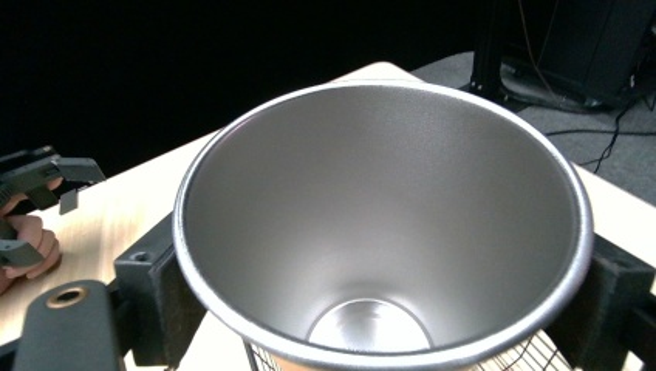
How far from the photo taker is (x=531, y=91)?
4.812 ft

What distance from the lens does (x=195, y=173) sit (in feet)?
0.237

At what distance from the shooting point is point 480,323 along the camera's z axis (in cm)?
8.2

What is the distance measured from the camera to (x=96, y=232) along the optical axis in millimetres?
399

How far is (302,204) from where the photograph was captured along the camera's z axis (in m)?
0.099

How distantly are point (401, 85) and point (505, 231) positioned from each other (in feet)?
0.148

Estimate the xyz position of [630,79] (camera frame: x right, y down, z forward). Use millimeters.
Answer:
(1080, -377, 1192)

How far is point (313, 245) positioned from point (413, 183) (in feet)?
0.118

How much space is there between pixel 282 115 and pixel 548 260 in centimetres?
6.8

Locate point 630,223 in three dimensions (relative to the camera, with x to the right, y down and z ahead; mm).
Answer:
(249, 31, 274)

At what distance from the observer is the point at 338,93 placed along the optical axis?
0.299 feet

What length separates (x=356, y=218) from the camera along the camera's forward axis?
10.8 centimetres

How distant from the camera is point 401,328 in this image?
110mm

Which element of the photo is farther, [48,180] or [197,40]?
[197,40]

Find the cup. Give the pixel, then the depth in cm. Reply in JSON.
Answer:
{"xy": [379, 232], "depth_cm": 11.0}

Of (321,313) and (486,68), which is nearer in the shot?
(321,313)

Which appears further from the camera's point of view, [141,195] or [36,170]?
[141,195]

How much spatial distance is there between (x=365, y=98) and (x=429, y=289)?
6.2 cm
